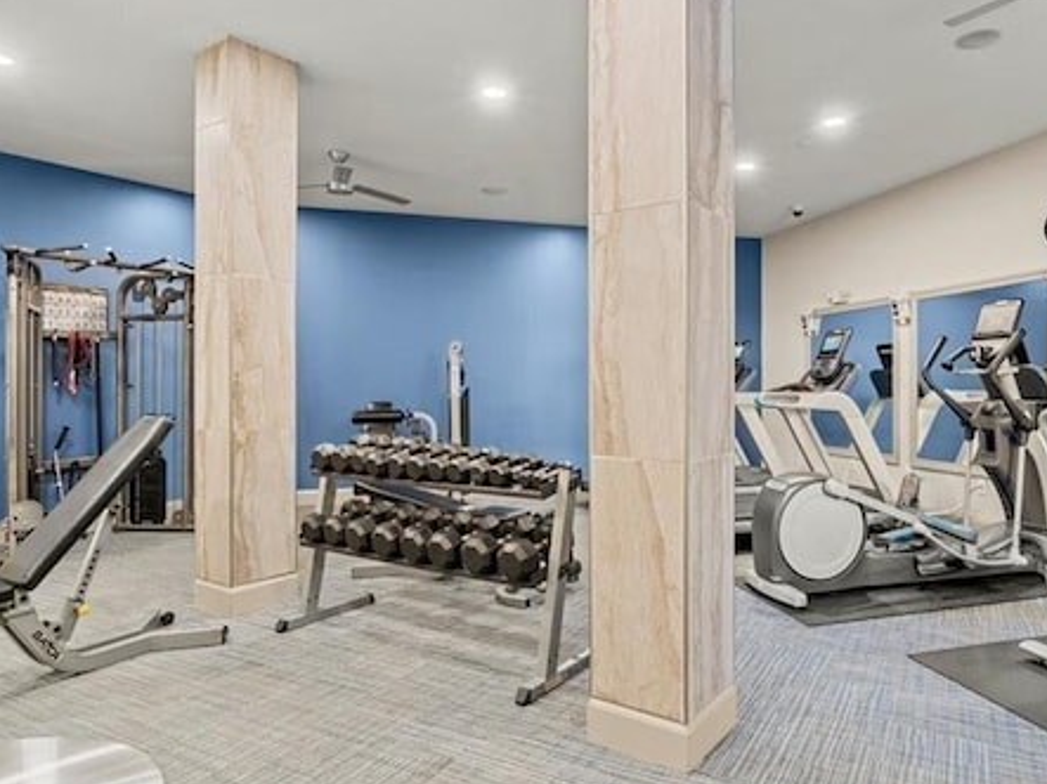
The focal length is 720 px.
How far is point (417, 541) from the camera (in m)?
3.154
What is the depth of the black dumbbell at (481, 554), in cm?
298.4
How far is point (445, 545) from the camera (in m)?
3.064
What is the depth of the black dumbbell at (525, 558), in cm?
291.2
